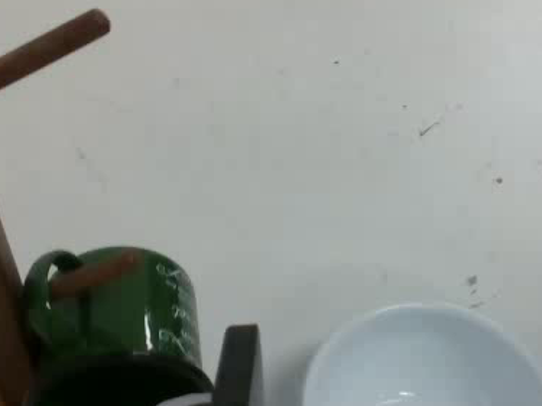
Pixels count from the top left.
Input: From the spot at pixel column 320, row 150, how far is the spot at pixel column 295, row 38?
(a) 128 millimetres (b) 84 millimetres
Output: (a)
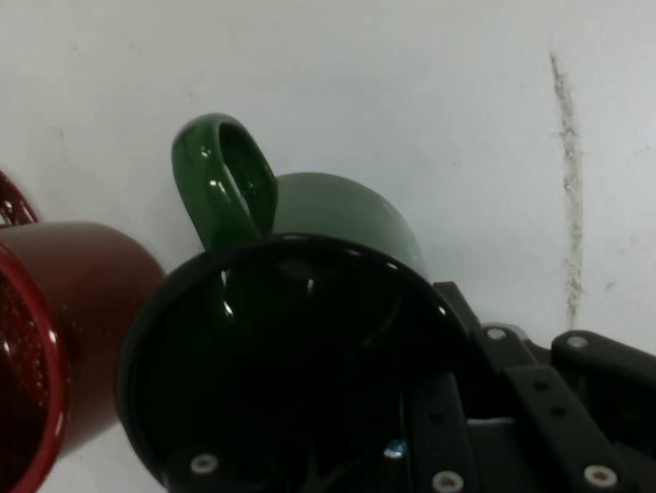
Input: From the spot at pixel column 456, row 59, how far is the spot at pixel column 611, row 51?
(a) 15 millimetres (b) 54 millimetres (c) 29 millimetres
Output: (b)
